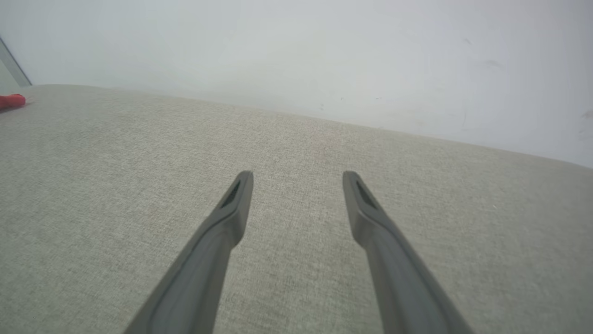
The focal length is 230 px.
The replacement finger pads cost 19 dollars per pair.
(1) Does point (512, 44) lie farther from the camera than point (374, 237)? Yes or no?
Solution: Yes
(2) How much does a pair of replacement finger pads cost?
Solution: A pair of replacement finger pads costs 19 dollars.
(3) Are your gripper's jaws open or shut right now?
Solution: The gripper's jaws are open.
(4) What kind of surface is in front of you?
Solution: a greyish-beige, fabric-like surface
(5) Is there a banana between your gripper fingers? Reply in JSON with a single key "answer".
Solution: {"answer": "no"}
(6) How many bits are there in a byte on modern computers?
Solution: eight bits
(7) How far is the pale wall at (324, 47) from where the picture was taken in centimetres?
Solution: 41.1 centimeters
